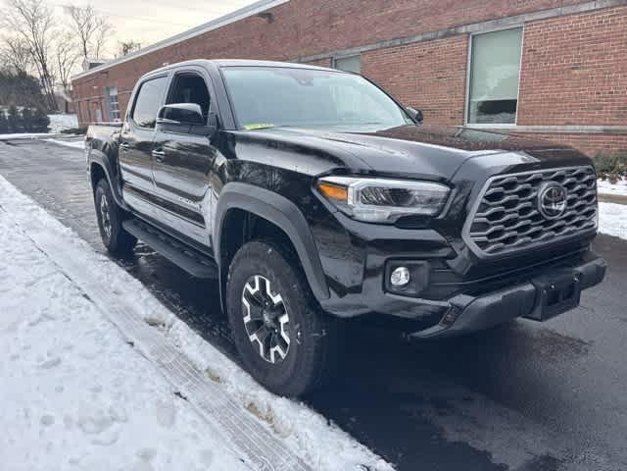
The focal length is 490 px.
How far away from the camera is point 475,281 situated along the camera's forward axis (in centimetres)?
224

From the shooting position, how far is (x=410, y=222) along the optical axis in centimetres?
221

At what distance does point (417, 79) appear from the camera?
42.0 ft

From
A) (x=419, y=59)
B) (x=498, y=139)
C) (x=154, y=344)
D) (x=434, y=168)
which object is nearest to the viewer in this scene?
(x=434, y=168)

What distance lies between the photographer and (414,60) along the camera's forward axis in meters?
12.8

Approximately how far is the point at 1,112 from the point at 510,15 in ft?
174

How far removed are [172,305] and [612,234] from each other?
5.45 m

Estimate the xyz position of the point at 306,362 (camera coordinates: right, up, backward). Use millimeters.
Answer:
(-38, -652, -2535)

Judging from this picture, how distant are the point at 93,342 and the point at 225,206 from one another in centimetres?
137

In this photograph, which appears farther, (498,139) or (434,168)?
(498,139)

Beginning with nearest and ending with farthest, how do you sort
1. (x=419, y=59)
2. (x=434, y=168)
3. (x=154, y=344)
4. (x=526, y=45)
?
(x=434, y=168) → (x=154, y=344) → (x=526, y=45) → (x=419, y=59)

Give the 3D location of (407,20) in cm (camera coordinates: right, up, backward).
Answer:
(241, 554, -1271)

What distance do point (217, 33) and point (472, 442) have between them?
22.2m

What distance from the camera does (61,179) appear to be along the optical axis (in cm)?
1258

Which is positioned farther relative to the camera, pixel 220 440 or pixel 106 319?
pixel 106 319

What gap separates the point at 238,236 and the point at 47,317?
1717 millimetres

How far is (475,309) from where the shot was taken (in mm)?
2158

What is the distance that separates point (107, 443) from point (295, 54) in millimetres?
16357

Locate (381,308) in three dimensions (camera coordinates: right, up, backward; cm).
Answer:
(30, -33, -221)

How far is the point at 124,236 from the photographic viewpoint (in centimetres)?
553

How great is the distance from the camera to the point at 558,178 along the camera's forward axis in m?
2.56

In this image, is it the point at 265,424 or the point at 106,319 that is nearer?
the point at 265,424

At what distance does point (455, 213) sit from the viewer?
2186 mm
